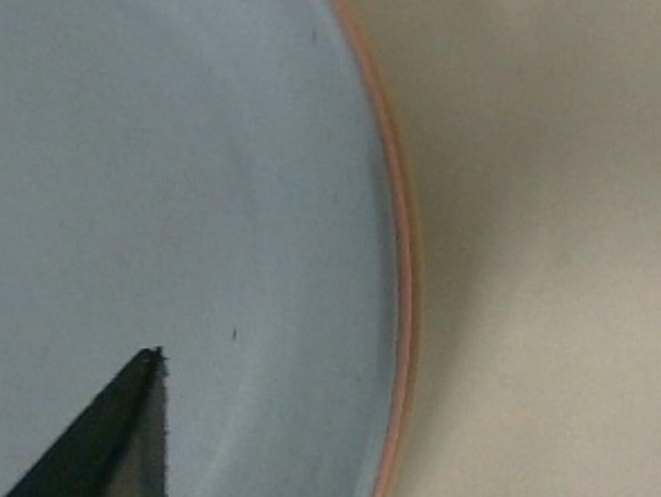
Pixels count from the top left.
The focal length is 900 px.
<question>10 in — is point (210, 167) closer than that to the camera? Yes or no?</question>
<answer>Yes</answer>
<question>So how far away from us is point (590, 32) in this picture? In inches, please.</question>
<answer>Roughly 6.7 in</answer>
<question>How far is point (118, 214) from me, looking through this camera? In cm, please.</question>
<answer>Roughly 20.0 cm</answer>
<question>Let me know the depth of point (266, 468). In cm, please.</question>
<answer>Roughly 18.1 cm</answer>
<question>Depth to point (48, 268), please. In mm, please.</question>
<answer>Roughly 207 mm</answer>
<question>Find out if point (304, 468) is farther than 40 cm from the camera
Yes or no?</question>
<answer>No</answer>
